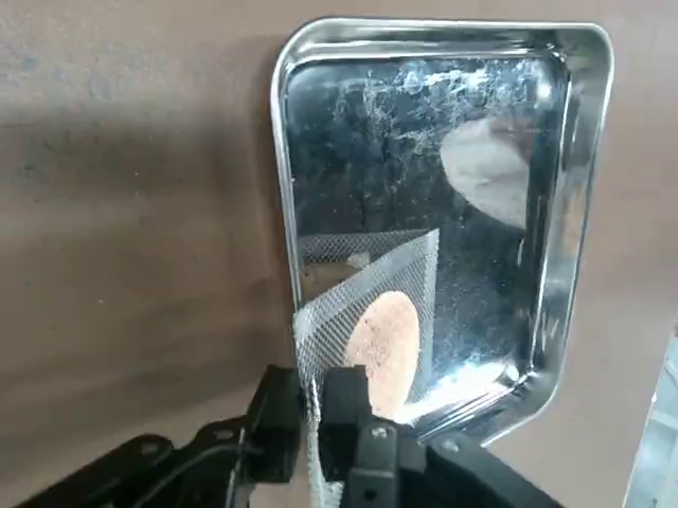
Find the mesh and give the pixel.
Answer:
[360, 283]

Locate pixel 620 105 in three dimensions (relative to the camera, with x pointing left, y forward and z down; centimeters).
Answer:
(-19.1, 27.8, -10.5)

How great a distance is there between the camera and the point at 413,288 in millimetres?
230

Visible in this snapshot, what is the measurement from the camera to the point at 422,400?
0.27 metres

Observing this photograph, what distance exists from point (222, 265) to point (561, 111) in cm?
22.0

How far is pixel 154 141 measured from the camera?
153 millimetres

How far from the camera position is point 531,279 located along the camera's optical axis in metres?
0.29

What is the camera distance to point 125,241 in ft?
0.52

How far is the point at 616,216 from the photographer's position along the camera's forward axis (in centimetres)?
31.8

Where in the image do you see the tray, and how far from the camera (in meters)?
(283, 189), 0.160 meters

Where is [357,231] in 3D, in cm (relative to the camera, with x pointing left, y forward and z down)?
(-0.8, 20.8, -1.4)

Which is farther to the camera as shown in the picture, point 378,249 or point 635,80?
point 635,80

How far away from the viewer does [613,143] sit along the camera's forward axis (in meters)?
0.29

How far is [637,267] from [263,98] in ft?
1.17

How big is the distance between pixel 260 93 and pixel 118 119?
0.05m

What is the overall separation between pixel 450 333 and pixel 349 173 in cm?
13.3

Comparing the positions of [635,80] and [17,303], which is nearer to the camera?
[17,303]

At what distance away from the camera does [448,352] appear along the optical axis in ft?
0.89

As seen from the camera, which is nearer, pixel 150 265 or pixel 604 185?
pixel 150 265
